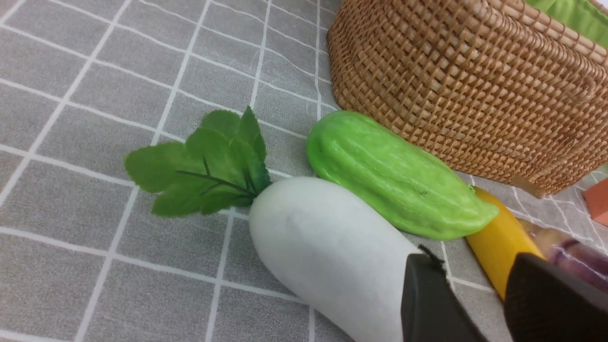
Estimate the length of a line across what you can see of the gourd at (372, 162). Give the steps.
Real span ≈ 13.0 cm
Edge pixels: (314, 125), (476, 231)
Span in the image = √((476 − 314)² + (231 − 125)²) = 194 px
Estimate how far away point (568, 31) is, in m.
0.277
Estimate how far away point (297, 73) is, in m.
0.355
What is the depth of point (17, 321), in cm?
15.9
